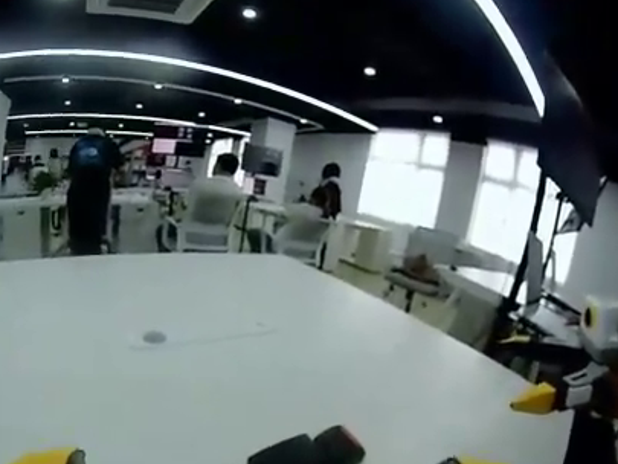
Input: For the log: distance between the point at column 66, row 339 and the point at column 438, row 211, in meters?
Output: 5.0
Input: Which lies at the greater depth: the point at column 130, row 197 or the point at column 441, row 177?
Output: point at column 441, row 177
Input: Does the point at column 438, row 211 appear deeper in the image than the point at column 255, row 429? Reply YES or NO.
Output: YES
Input: Could you estimate how far the point at column 313, row 237 is from the camera, in meters?
Output: 3.4
Input: How far back from the lens is the point at column 66, row 339, in meters?
Output: 0.4
Input: What's the camera depth reading for the point at column 258, row 316, in meters?
Output: 0.7
Input: So how far is the point at column 130, row 197 from the point at column 258, row 316, in meters?
Output: 2.9
